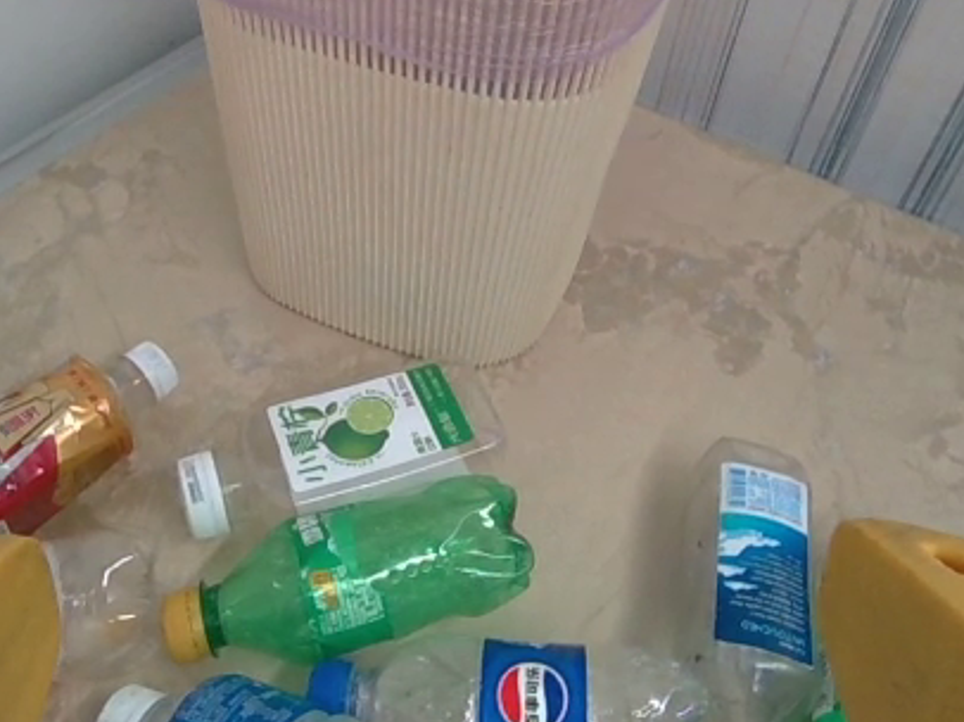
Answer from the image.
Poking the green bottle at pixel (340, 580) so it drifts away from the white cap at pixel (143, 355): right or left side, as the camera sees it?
left
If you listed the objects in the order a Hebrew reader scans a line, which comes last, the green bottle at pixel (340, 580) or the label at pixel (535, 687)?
the green bottle
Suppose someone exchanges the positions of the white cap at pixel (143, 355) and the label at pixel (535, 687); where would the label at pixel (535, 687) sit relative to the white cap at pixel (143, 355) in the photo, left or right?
left
